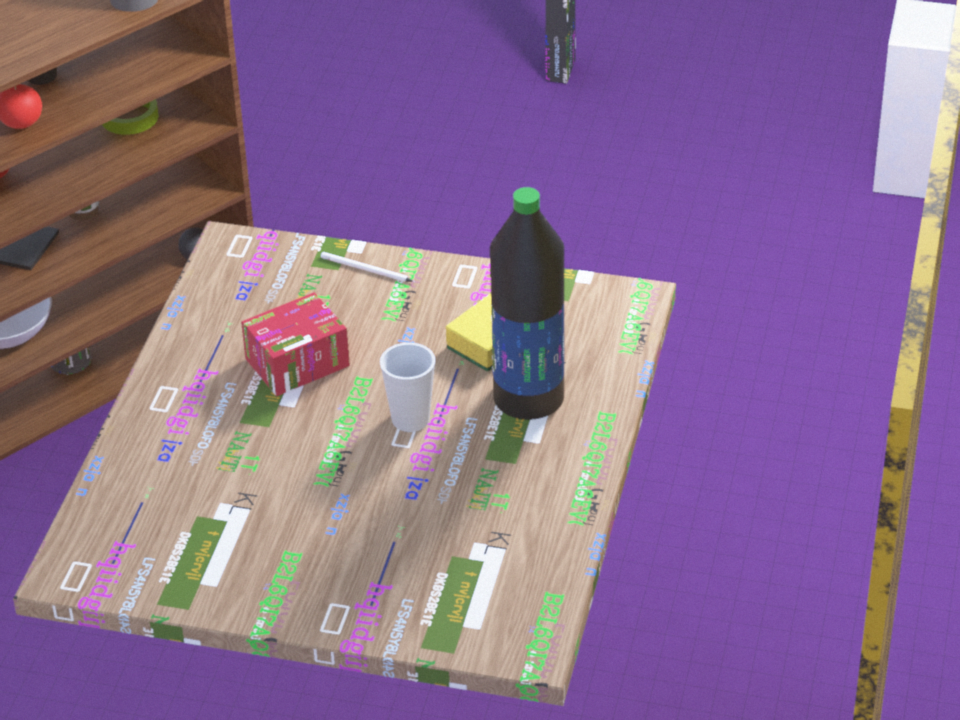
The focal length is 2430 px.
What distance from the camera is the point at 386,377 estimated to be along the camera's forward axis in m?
2.901

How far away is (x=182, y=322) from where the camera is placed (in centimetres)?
311.9

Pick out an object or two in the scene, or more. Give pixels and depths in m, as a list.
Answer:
- pen (366, 267): 3.184 m
- cup (408, 384): 2.893 m

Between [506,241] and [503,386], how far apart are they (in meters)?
0.215

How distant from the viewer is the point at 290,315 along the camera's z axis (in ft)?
9.928

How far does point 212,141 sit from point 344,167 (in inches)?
26.44

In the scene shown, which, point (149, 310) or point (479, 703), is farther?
point (149, 310)

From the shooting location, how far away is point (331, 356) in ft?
9.908

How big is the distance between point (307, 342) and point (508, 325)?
27.0 centimetres

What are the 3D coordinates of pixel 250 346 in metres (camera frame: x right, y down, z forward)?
(-0.285, -0.017, 3.025)

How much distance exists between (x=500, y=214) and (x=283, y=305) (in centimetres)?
158.3

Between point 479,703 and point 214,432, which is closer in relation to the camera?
point 214,432

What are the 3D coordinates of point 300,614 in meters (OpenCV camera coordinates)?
(-0.202, 0.286, 2.734)

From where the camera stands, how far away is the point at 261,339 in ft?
9.819

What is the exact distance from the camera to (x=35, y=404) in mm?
4197

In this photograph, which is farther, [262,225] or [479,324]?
[262,225]

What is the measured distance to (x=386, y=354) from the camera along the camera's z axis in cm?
292.3

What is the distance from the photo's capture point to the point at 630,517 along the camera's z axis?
3.975m
